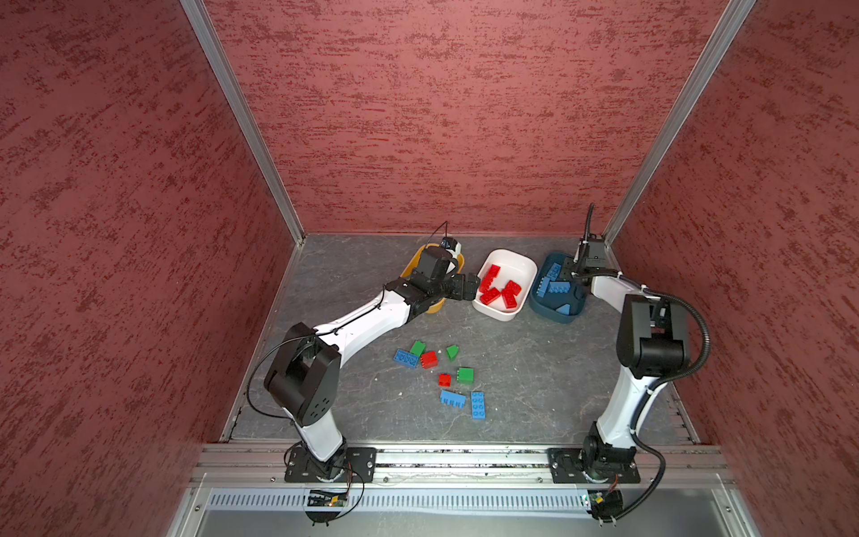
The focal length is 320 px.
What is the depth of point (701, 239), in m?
0.833
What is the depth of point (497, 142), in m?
0.965
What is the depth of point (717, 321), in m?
0.784
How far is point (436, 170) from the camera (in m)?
1.041
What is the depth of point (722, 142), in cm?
77.1
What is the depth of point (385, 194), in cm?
112.8
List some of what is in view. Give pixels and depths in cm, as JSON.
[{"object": "blue lego", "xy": [544, 283], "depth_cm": 105.6}, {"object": "red lego upright top", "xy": [512, 289], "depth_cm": 106.0}, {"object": "blue lego under pile", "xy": [409, 360], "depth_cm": 91.0}, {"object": "green lego pile", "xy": [417, 347], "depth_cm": 92.2}, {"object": "green lego square", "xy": [465, 375], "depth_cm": 87.7}, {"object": "red lego", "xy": [489, 297], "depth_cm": 104.4}]
